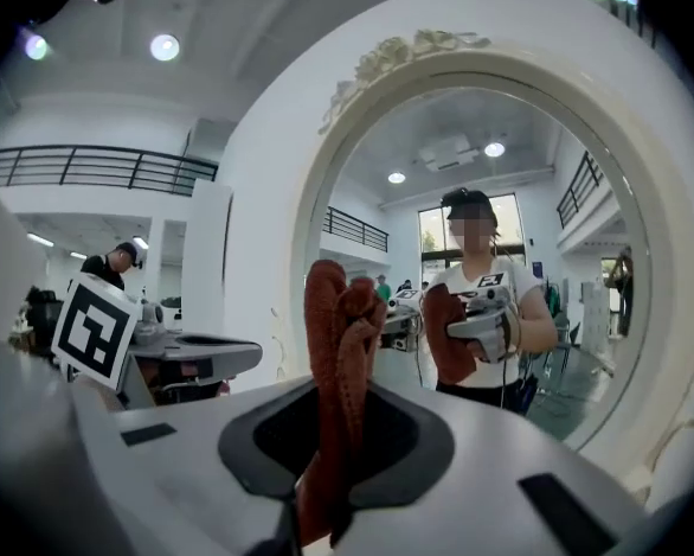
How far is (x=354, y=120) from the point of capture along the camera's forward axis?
25.6cm

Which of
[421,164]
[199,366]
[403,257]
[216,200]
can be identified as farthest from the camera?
[403,257]

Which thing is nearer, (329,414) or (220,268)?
(329,414)

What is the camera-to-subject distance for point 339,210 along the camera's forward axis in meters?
5.28

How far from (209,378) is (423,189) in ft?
23.88

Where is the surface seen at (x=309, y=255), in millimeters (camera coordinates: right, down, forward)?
(-71, -43, 338)

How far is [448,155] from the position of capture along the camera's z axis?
14.206 feet

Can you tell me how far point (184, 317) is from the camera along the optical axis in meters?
0.79

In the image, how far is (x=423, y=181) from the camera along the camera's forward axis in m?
5.56

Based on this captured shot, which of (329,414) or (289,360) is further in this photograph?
(289,360)

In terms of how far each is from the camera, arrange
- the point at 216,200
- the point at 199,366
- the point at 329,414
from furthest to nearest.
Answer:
1. the point at 216,200
2. the point at 199,366
3. the point at 329,414

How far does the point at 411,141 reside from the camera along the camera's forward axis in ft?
13.51

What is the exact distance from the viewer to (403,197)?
6556mm

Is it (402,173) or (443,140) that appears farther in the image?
(402,173)

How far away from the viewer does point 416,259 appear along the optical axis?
21.430ft

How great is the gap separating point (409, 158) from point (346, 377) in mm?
6159

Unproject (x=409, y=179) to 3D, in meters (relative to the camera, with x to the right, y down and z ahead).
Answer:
(2.124, -3.358, 5.539)

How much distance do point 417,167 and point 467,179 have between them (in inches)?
70.93

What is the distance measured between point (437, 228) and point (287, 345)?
7.06 metres

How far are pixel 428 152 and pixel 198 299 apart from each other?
6.09 metres

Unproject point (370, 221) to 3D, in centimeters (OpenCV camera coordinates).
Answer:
(83.5, -205.3, 629.7)

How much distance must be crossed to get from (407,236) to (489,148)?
157.54 inches

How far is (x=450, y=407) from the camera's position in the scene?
5.2 cm
